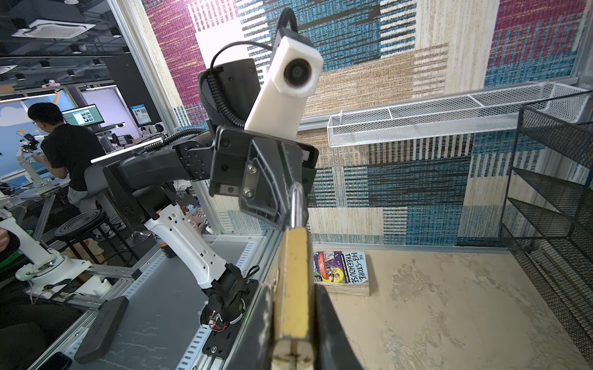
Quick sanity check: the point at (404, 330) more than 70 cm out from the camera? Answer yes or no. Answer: No
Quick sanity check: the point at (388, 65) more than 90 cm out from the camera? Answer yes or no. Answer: No
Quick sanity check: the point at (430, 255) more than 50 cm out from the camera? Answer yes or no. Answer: Yes
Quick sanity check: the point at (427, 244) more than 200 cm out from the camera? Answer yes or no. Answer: No
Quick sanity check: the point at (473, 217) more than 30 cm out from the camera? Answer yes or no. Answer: Yes
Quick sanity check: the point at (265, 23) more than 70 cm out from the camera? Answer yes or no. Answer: No
